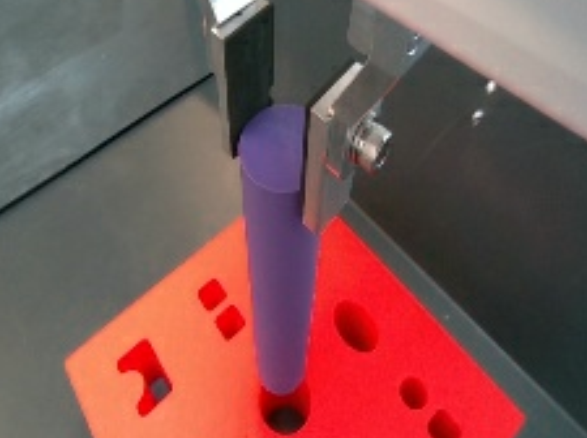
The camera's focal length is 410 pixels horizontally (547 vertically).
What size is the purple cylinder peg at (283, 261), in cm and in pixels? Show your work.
Actual size ≈ 14.0 cm
Opposite edges: (270, 108), (294, 389)
Size in the image = √((294 − 270)² + (389 − 108)²) = 282 px
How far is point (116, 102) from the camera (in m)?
0.481
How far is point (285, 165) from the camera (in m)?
0.145
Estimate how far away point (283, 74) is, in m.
0.476
